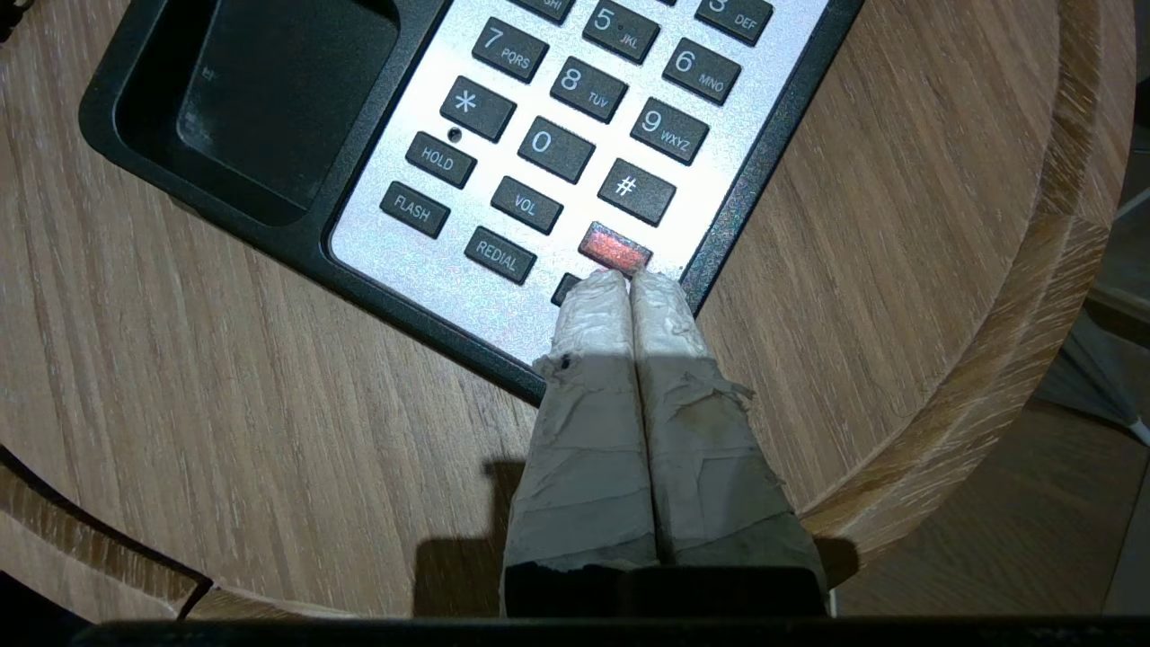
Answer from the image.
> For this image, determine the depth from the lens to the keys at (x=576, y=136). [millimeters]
Depth: 127 millimeters.
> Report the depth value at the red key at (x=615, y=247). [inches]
It's roughly 5.0 inches from the lens.
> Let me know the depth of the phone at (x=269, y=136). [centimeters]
Approximately 14.0 centimeters.
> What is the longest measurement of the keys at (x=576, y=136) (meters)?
About 0.015 meters, I think.
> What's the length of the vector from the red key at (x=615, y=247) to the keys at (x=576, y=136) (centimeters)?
Approximately 2.6 centimeters.
